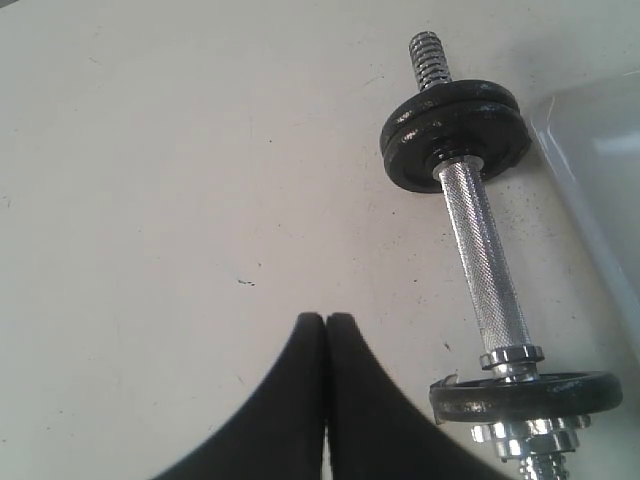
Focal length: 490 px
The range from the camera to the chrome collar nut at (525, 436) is 232 mm.
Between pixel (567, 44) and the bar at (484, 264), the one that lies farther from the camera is pixel (567, 44).
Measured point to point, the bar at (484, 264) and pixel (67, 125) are 403 mm apart.
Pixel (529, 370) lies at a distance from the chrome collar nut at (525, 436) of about 34 mm.
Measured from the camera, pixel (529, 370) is 253 mm away.
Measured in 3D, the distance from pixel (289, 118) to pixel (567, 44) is 233 mm.
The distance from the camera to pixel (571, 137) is 356 mm.
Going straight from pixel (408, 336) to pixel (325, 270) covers 75 mm.
